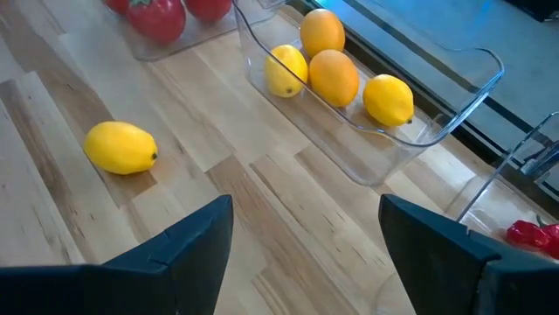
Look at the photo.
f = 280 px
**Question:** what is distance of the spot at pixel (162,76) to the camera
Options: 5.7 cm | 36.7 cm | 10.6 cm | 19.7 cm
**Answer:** 36.7 cm

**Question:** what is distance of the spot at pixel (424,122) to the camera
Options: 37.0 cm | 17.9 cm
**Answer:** 37.0 cm

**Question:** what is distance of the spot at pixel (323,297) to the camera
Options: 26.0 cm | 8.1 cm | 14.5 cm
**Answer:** 26.0 cm

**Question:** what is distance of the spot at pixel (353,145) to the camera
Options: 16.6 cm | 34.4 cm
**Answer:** 34.4 cm

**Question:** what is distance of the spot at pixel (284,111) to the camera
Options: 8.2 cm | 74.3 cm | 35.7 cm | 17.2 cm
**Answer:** 35.7 cm

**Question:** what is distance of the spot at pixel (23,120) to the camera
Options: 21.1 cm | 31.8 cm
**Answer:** 31.8 cm

